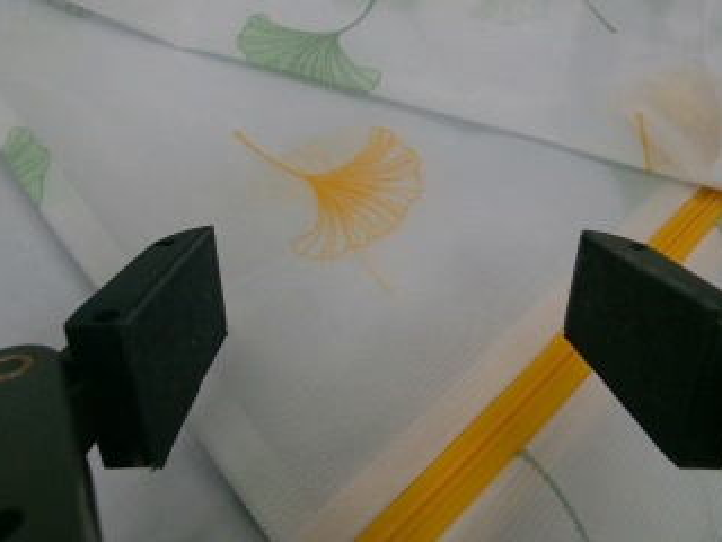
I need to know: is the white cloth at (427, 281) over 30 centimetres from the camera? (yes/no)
no
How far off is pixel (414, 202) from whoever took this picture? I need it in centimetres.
about 15.0 centimetres
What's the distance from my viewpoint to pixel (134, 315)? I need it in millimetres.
about 69 millimetres
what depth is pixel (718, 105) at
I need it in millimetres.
about 181 millimetres
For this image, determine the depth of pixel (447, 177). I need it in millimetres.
about 155 millimetres
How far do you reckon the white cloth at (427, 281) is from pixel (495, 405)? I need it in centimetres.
about 3.7 centimetres
